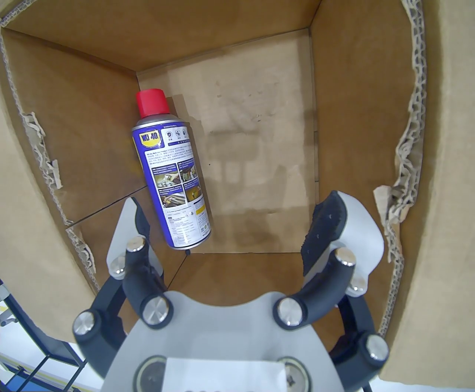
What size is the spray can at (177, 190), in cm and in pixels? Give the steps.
True size: about 19.2 cm
Endpoints: (147, 90), (194, 246)
Size in pixels = sqrt((194 - 147)^2 + (246 - 90)^2) = 163 px
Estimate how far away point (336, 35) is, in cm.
12.2
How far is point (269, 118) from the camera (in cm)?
21.7
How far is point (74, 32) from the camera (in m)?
0.12
